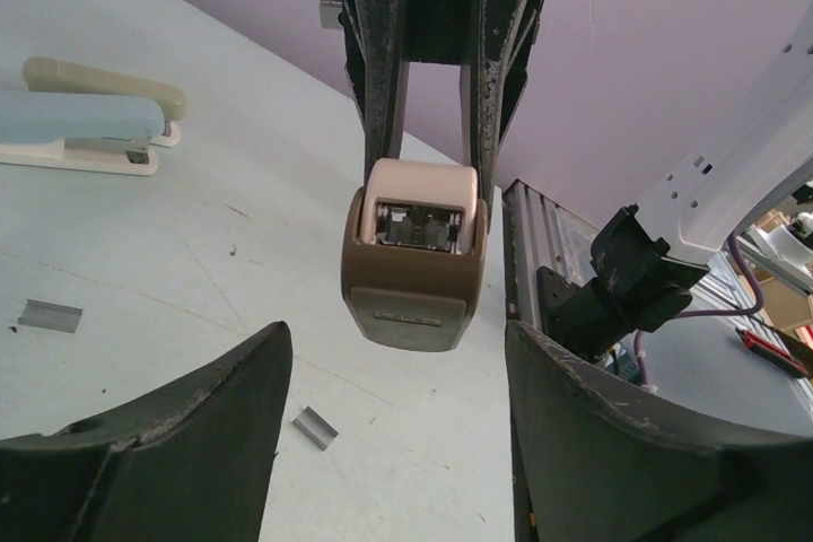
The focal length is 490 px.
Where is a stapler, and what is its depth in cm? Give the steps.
Location: (88, 132)
Opposite edges: (65, 169), (70, 93)
Size in the image = √((70 − 65)² + (169 − 93)²) = 76 px
Real size ≈ 5.0 cm
Distance = focal length × real size ÷ size in the image = 490 × 5.0 ÷ 76 = 32.2 cm
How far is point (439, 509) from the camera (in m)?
0.303
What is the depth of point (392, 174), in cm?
9.8
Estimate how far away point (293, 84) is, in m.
0.591
